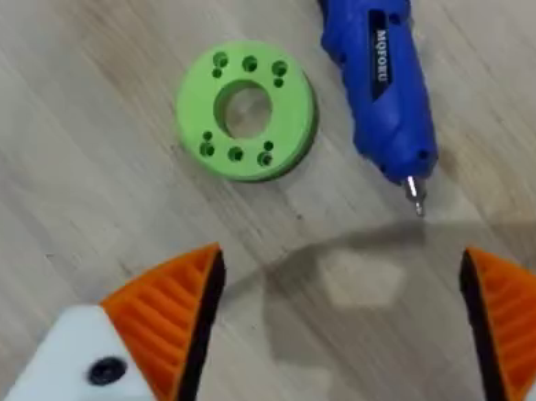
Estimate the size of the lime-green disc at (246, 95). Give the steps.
Real span ≈ 8.7 cm
Endpoints: (246, 41), (246, 180)
Span in the image = 180 - 41 = 139 px
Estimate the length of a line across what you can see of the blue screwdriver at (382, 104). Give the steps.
Real span ≈ 4.5 cm
Endpoints: (352, 111), (427, 96)
Span in the image = √((427 - 352)² + (111 - 96)²) = 76 px
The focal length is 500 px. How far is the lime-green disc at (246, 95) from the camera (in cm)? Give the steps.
Depth = focal length × real span / span in the image = 500 × 8.7 / 139 = 31.3 cm
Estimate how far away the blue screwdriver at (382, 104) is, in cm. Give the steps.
Depth = focal length × real span / span in the image = 500 × 4.5 / 76 = 29.6 cm
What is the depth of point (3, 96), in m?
0.35
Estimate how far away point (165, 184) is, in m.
0.34
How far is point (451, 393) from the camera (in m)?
0.34
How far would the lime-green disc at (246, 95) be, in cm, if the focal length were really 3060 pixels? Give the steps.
Depth = focal length × real span / span in the image = 3060 × 8.7 / 139 = 191.5 cm
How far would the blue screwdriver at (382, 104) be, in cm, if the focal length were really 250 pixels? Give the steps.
Depth = focal length × real span / span in the image = 250 × 4.5 / 76 = 14.8 cm
